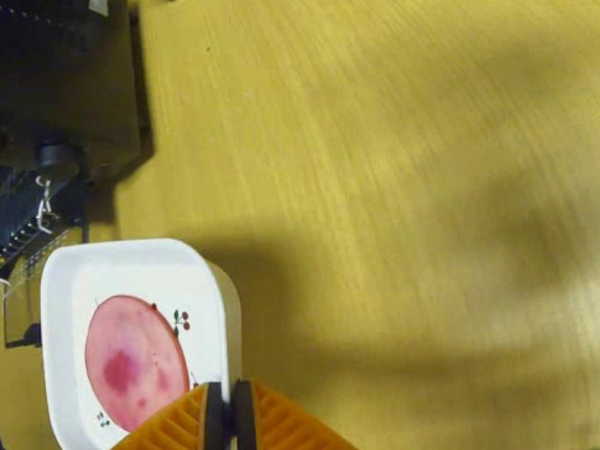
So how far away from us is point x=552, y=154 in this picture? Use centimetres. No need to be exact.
It's 16 cm away.
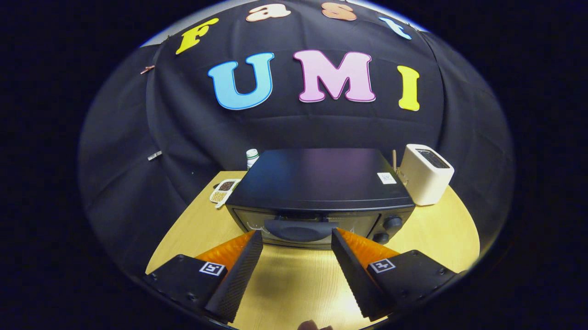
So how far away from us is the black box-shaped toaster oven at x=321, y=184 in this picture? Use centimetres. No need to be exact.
It's 26 cm away.
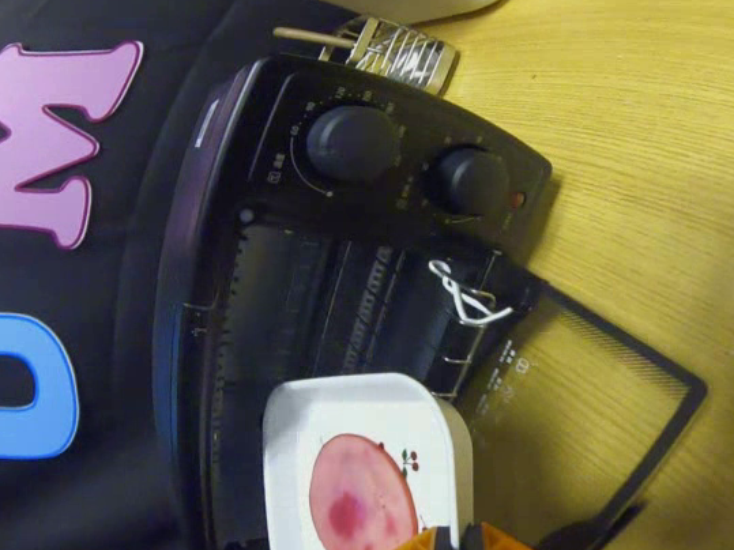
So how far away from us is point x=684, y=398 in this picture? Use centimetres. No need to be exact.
It's 17 cm away.
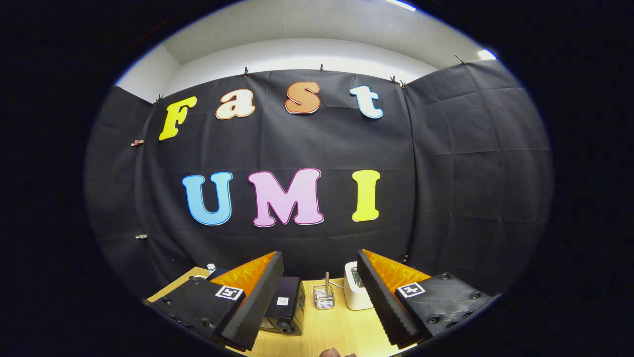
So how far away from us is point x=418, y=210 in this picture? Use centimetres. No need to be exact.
It's 90 cm away.
